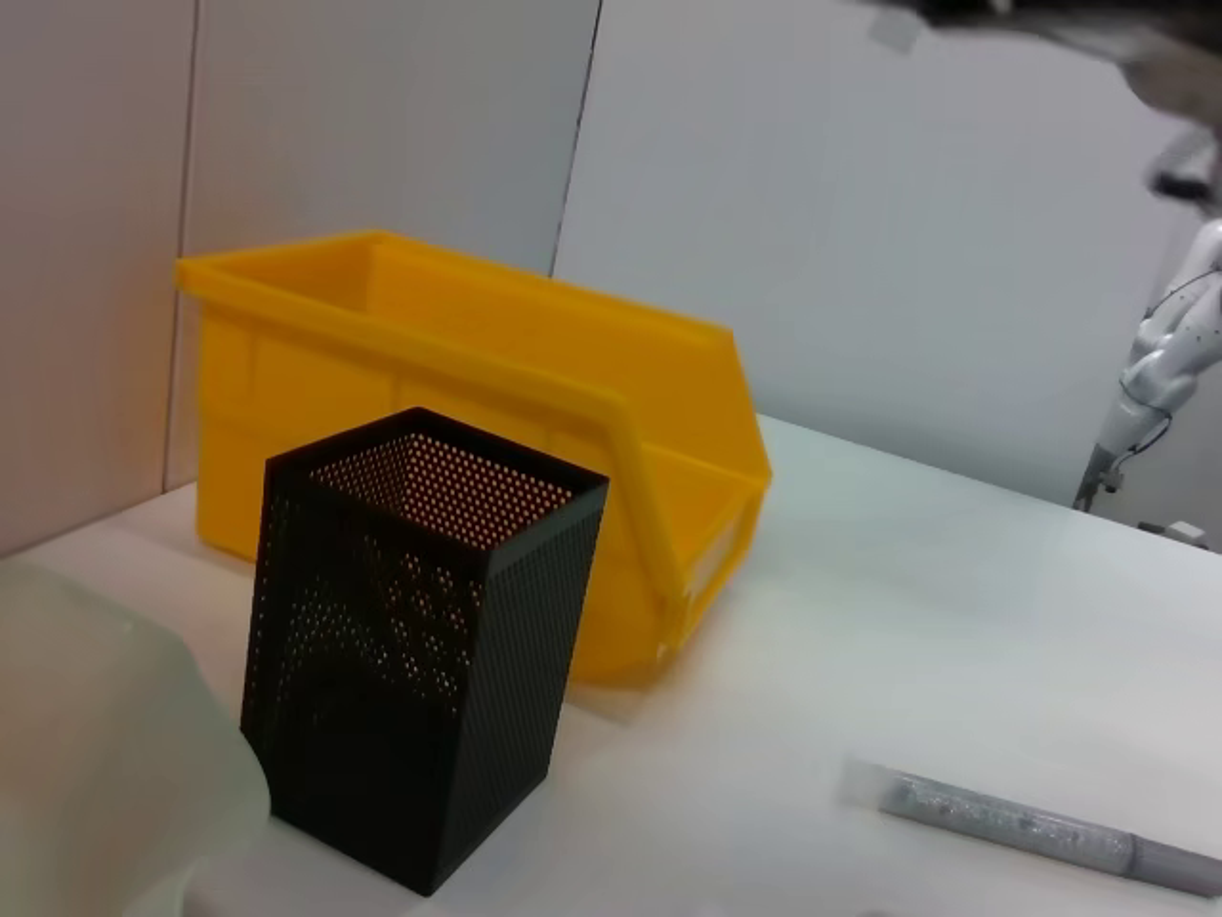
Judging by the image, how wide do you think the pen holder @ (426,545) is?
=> 97 mm
